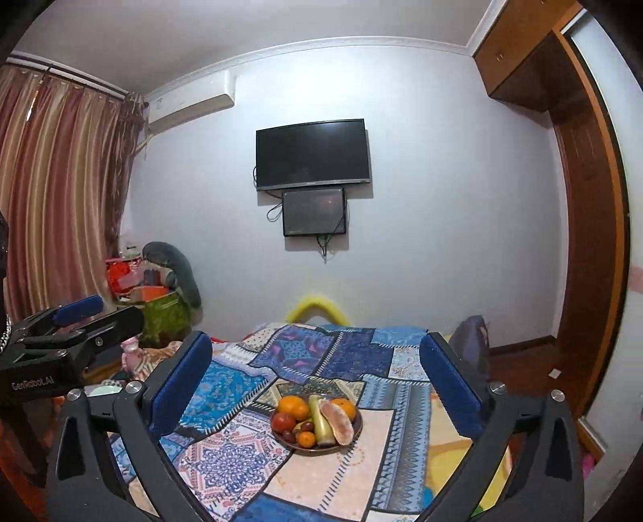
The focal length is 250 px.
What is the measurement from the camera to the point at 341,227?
147.5 centimetres

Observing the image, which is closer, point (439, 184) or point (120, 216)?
point (439, 184)

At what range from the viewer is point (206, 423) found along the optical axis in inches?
16.65

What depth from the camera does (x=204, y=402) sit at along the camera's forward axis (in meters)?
0.491

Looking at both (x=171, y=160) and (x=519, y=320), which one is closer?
(x=519, y=320)

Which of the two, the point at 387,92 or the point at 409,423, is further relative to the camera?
the point at 387,92

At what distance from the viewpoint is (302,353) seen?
0.767 metres

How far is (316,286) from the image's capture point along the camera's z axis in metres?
1.623

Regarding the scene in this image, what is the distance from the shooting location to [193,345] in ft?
0.317

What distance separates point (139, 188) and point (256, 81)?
137.2 cm

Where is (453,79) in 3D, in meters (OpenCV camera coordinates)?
(1.060, -1.420, 1.256)

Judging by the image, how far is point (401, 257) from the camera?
151.0 cm

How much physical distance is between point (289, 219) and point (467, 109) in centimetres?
155.3

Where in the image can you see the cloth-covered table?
(342, 482)

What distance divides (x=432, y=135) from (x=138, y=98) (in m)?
2.530

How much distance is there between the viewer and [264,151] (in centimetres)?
149.3

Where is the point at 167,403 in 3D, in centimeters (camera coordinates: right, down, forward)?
(-5.4, 5.1, 7.0)

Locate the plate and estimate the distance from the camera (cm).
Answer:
[317, 449], 36.5 cm

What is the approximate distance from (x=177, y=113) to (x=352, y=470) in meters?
2.321
